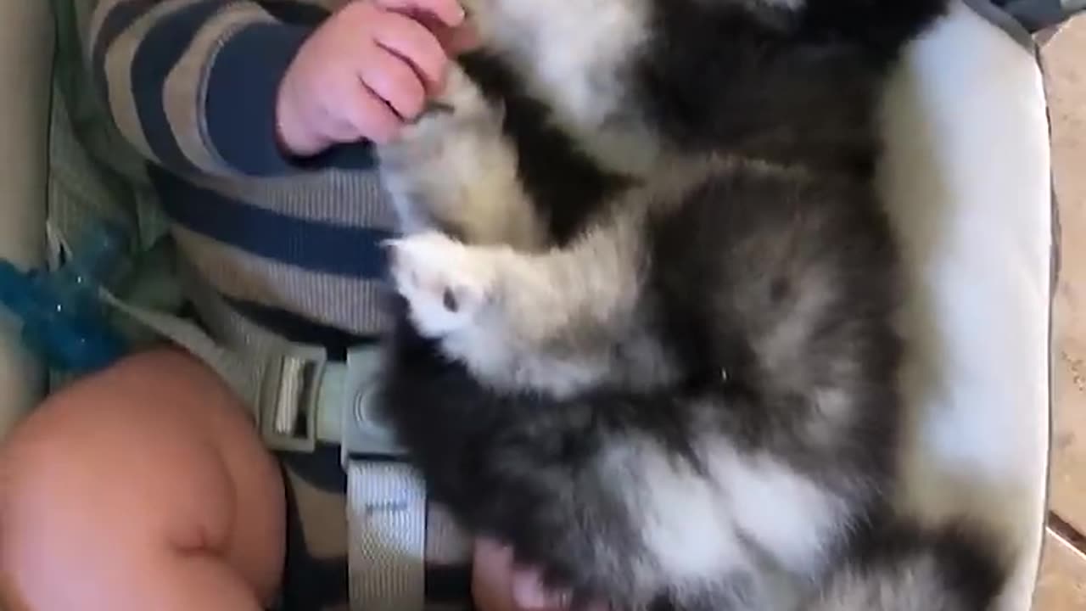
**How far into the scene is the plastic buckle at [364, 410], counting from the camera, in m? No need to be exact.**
Looks like 1.10 metres.

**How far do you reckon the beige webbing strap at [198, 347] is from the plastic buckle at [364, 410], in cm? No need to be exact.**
Approximately 9 centimetres.

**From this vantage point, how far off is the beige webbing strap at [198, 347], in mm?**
Estimated at 1129 millimetres.

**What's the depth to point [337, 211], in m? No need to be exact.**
It's about 1.10 metres away.

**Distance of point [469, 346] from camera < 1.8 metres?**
Yes

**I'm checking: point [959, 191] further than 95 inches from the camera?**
No

